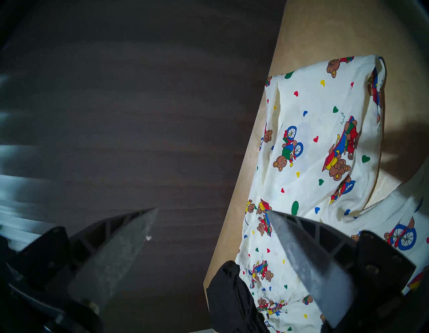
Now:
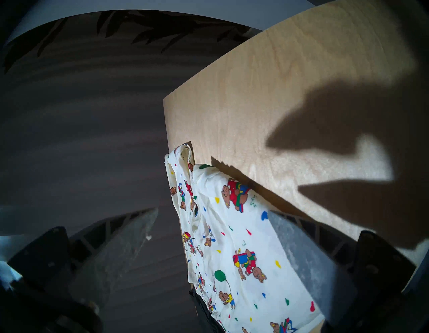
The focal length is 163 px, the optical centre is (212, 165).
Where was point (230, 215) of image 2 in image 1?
out of view
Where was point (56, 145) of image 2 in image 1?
[96, 44]
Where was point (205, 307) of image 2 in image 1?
[247, 299]
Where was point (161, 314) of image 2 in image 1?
[159, 260]
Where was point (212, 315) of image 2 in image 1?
[270, 322]
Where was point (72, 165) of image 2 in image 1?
[110, 74]
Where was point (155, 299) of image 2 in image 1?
[159, 244]
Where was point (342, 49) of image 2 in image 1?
out of view
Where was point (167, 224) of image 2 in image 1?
[198, 175]
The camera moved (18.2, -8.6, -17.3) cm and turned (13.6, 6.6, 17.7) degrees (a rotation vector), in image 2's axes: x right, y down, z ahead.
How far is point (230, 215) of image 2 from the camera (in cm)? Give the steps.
In image 1: out of view, so can't triangulate
Depth by eye ≈ 19.9 cm
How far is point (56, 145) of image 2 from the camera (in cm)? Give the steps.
In image 1: (96, 44)
Lens distortion: too large to triangulate
Depth by eye ≈ 76.7 cm
